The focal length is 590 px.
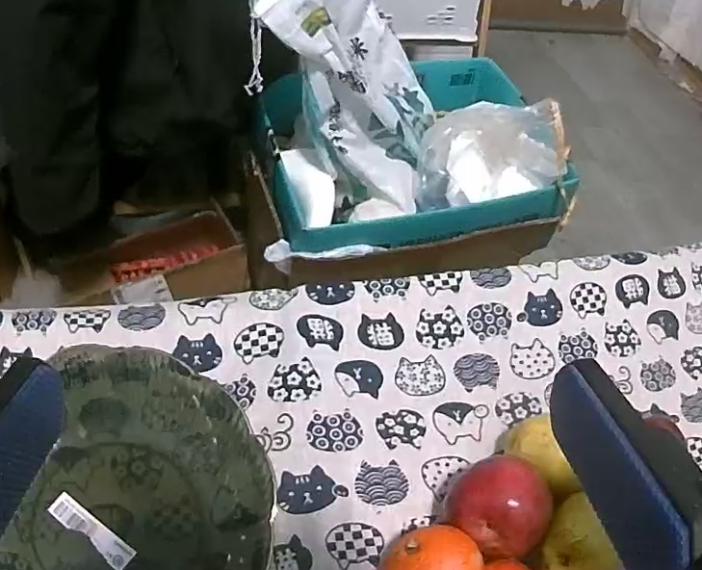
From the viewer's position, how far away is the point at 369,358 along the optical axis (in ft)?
1.556

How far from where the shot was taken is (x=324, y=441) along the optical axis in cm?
41.4

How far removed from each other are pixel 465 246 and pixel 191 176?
46.6 centimetres

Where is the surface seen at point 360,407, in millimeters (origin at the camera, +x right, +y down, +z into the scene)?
(8, 93, 442)

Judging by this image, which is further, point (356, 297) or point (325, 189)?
point (325, 189)

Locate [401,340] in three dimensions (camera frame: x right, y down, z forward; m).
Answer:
(0.041, 0.046, 0.489)

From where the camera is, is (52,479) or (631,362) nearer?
(52,479)

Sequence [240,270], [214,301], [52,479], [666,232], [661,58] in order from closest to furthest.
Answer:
[52,479], [214,301], [240,270], [666,232], [661,58]

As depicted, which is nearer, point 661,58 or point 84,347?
point 84,347

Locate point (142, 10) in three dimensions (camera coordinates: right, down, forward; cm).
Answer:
(-22.9, -29.7, 56.8)

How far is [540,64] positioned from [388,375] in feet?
4.681

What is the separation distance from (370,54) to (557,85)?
41.60 inches

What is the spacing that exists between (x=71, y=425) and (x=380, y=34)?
56.2 centimetres

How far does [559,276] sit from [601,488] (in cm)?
46.4

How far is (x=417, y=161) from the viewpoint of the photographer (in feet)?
2.197

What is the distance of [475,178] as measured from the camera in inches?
26.18

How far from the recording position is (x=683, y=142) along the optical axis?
1.409 m

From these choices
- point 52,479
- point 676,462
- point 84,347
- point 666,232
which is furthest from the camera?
point 666,232

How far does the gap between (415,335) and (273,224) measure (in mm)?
238

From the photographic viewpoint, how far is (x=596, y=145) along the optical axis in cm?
136.1

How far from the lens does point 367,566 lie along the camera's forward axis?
36.2 centimetres

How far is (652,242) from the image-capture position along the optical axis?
1156 mm

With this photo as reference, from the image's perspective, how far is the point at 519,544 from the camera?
1.137 ft
